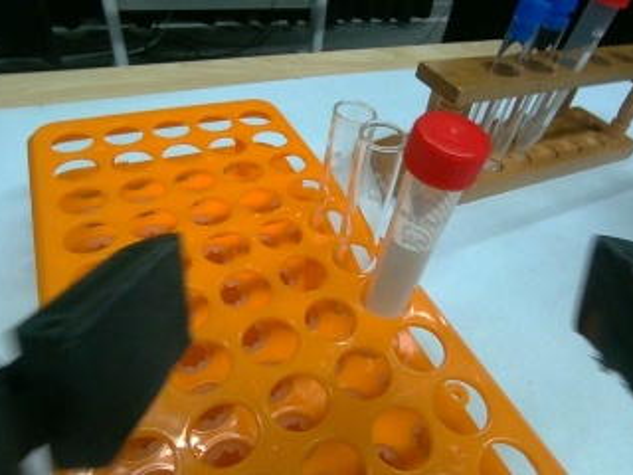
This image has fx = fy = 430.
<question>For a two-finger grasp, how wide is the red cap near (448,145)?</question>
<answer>Best guess: 1.9 cm.</answer>
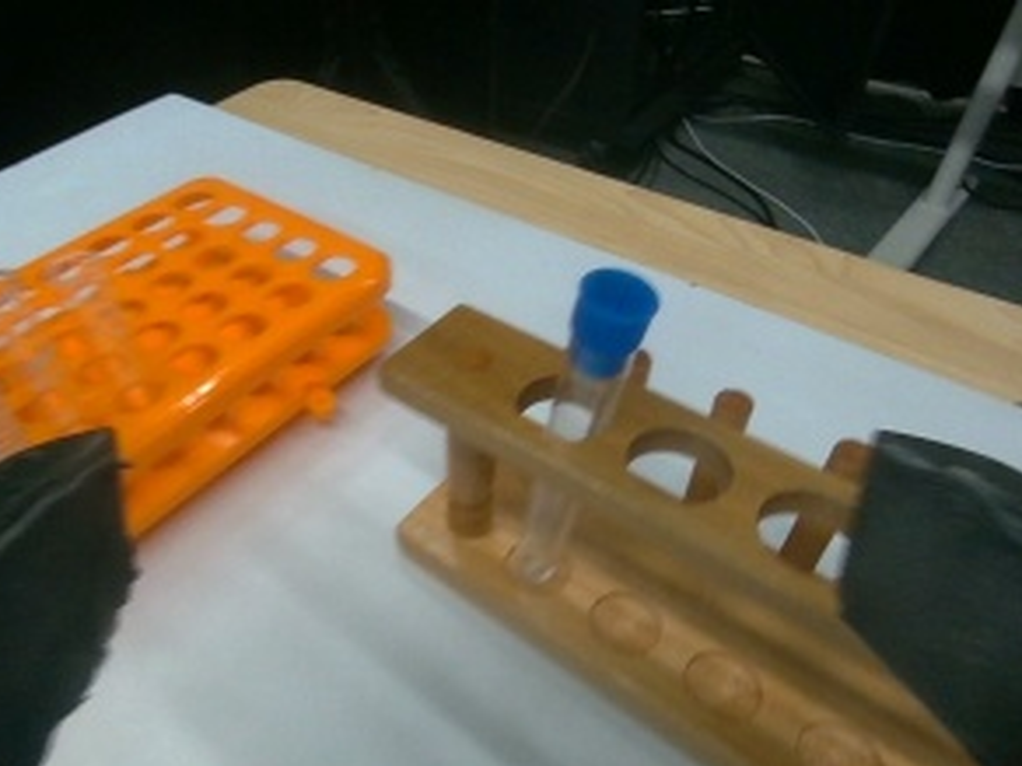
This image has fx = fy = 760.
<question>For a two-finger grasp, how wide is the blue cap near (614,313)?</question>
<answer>Best guess: 1.4 cm.</answer>
